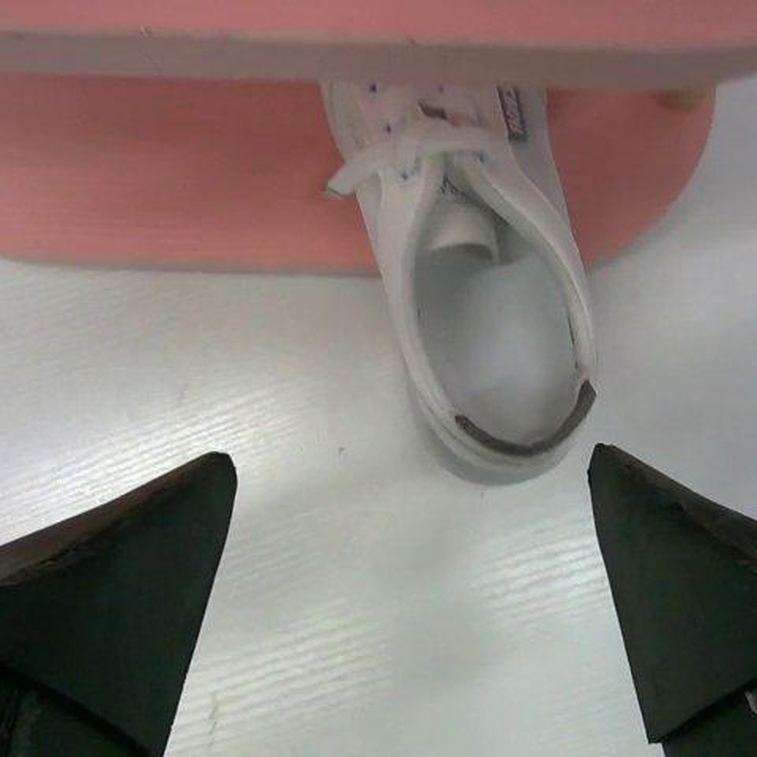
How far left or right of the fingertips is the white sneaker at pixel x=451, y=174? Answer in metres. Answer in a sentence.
The side-to-side move that centers the gripper on the white sneaker at pixel x=451, y=174 is 0.012 metres to the right.

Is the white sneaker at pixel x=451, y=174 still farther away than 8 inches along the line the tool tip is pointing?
no

